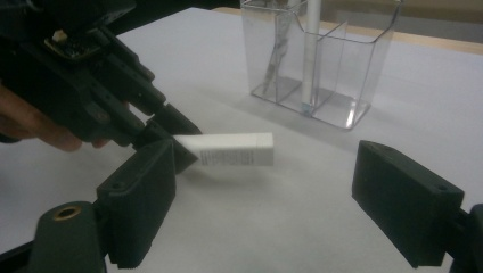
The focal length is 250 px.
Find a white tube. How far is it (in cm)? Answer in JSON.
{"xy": [238, 149], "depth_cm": 17.8}
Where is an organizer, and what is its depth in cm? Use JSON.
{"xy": [330, 102], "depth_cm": 23.2}
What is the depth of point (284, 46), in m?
0.229
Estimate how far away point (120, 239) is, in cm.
6.4
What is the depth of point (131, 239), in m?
0.065
